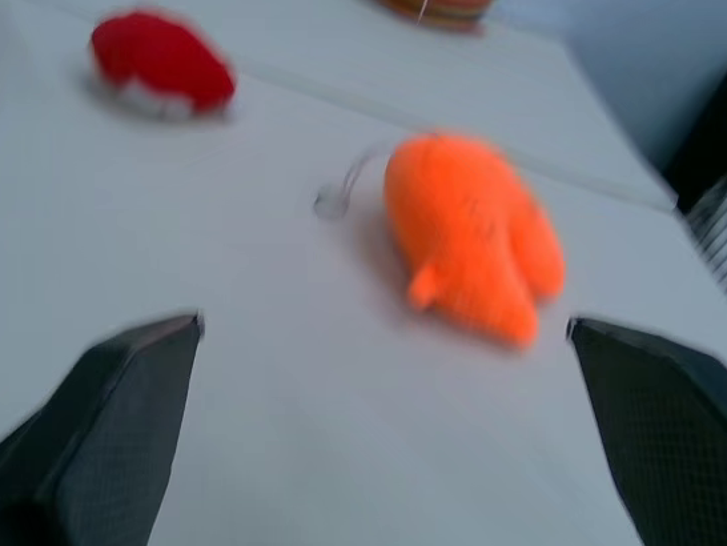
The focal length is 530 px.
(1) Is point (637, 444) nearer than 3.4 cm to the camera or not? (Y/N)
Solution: N
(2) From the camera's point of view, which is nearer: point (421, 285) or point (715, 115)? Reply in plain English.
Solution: point (421, 285)
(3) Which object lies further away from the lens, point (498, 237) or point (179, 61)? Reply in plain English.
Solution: Point (179, 61) is the farther one.
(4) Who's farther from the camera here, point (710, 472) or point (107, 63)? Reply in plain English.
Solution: Point (107, 63) is further away.
